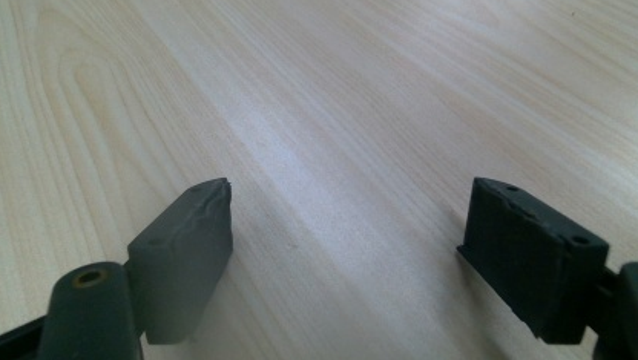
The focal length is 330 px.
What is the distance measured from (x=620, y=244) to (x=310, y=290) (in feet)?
0.332

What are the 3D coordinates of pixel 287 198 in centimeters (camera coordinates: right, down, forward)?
(-1.1, 0.6, 11.6)

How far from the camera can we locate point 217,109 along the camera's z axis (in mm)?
135

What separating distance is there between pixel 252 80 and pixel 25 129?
0.298 ft

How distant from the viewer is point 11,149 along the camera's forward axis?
0.126 metres

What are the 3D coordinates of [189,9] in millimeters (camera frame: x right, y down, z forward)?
(-65, -85, 166)

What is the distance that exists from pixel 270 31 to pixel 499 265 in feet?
0.454

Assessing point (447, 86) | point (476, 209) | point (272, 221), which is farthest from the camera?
point (447, 86)

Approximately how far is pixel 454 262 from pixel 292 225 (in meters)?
0.053

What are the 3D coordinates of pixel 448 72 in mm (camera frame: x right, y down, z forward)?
(56, -47, 144)

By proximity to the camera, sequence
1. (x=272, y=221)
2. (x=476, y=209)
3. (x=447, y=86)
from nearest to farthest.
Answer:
(x=476, y=209), (x=272, y=221), (x=447, y=86)

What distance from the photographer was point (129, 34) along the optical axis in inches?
6.19

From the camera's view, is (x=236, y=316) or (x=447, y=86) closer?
(x=236, y=316)

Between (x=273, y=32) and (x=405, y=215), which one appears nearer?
(x=405, y=215)

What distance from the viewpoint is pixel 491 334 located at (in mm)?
95

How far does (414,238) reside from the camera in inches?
4.29

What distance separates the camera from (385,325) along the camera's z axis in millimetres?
96

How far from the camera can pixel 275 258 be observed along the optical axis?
106 millimetres

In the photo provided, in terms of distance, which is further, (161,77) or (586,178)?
(161,77)

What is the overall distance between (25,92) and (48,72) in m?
0.013

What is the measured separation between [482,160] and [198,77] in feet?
0.395

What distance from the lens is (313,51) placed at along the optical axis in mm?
151

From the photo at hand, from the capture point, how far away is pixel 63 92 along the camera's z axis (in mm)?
140
